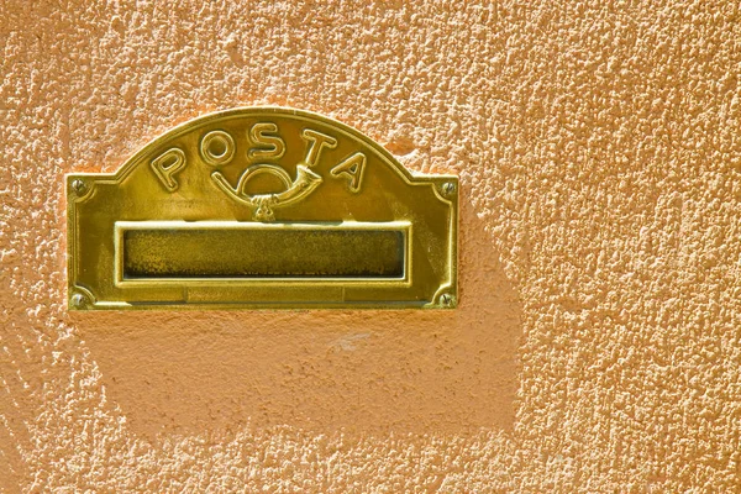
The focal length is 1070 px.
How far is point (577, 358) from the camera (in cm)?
83.0
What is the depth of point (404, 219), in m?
0.809
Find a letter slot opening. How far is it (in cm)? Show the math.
Pixel: (261, 251)
Opposite edges: (117, 251), (406, 251)
Apparent span = 406 - 117 = 289 px
Actual span ≈ 21.7 cm
Depth = focal length · actual span / apparent span = 1070 · 21.7 / 289 = 80.3 cm
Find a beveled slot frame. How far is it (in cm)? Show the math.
Pixel: (257, 226)
Opposite edges: (114, 253), (410, 253)
Apparent span = 410 - 114 = 296 px
Actual span ≈ 22.0 cm
Depth = focal length · actual span / apparent span = 1070 · 22.0 / 296 = 79.5 cm
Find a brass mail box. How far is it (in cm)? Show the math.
Pixel: (259, 222)
Opposite edges: (71, 222), (456, 219)
Apparent span = √((456 - 71)² + (222 - 219)²) = 385 px
Actual span ≈ 28.9 cm
Depth = focal length · actual span / apparent span = 1070 · 28.9 / 385 = 80.3 cm
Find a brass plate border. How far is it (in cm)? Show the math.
Pixel: (88, 192)
Opposite edges: (69, 217), (458, 217)
Apparent span = 458 - 69 = 389 px
Actual span ≈ 29.0 cm
Depth = focal length · actual span / apparent span = 1070 · 29.0 / 389 = 79.8 cm
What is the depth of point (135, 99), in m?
0.810
